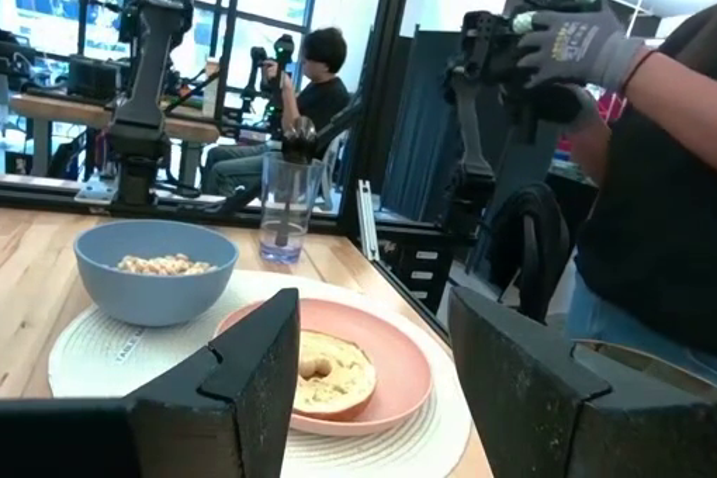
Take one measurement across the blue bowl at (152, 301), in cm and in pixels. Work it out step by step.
True size: about 12.9 cm
Opposite edges: (79, 272), (231, 272)
Apparent size = 231 - 79 = 152 px
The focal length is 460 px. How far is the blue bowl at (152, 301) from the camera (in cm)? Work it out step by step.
Distance from the camera = focal length * true size / apparent size = 460 * 12.9 / 152 = 39.0 cm
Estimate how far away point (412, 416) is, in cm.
37.0
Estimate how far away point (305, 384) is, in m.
0.354
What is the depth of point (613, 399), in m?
0.057
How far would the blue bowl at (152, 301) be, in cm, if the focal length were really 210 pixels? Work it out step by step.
Distance from the camera = focal length * true size / apparent size = 210 * 12.9 / 152 = 17.8 cm
